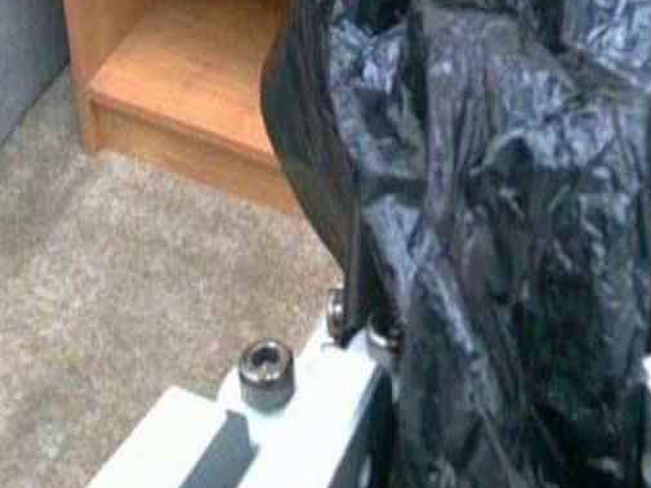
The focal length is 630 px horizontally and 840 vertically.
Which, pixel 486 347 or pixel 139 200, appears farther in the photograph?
pixel 139 200

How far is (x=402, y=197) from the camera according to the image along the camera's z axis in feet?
0.34

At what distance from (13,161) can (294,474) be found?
2.238 feet

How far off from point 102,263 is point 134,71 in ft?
0.52

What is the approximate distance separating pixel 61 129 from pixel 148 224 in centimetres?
14.9

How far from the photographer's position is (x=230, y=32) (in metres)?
0.74

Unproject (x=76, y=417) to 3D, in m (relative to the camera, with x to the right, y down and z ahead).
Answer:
(-0.199, 0.104, 0.543)

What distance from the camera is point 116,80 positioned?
0.67 meters

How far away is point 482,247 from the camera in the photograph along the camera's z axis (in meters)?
0.10

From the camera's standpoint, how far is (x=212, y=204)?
0.69 m

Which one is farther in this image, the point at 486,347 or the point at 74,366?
the point at 74,366

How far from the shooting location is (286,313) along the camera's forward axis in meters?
0.62

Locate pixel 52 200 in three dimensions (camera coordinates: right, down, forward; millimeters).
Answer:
(-272, -35, 663)

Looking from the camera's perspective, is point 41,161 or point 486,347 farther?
point 41,161

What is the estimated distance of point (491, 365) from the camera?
92 millimetres

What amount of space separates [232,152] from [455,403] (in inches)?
23.21

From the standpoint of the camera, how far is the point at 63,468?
1.706ft

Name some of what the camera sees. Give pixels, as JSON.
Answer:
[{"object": "glossy black bag liner", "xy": [495, 146]}]
